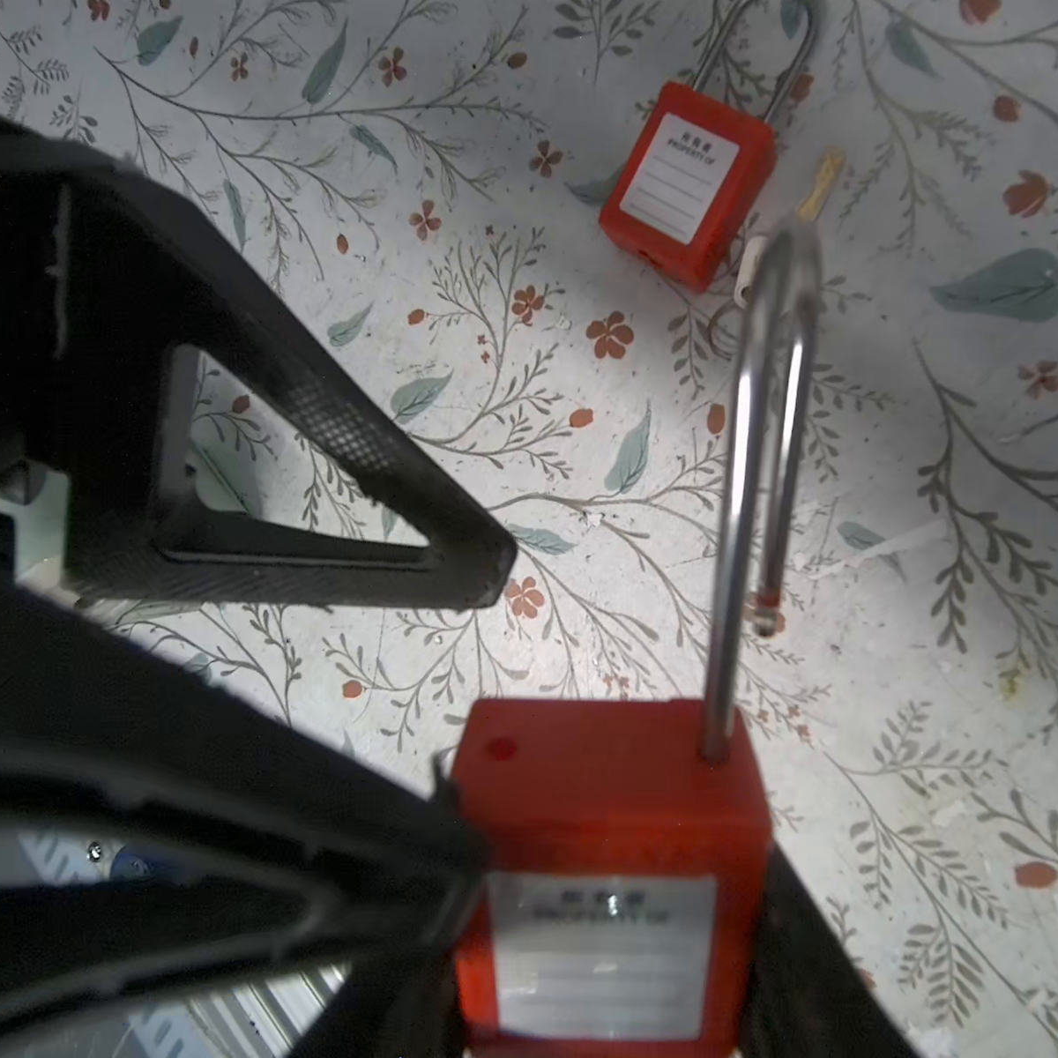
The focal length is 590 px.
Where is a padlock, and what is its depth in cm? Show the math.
Position in the image: (704, 156)
Endpoints: (659, 98), (775, 155)
Span in the image = sqrt((775 - 659)^2 + (155 - 98)^2) = 129 px
Real span ≈ 4.0 cm
Distance from the camera = focal length * real span / span in the image = 590 * 4.0 / 129 = 18.3 cm
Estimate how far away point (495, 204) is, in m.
0.228
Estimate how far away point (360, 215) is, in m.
0.249
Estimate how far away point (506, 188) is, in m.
0.226
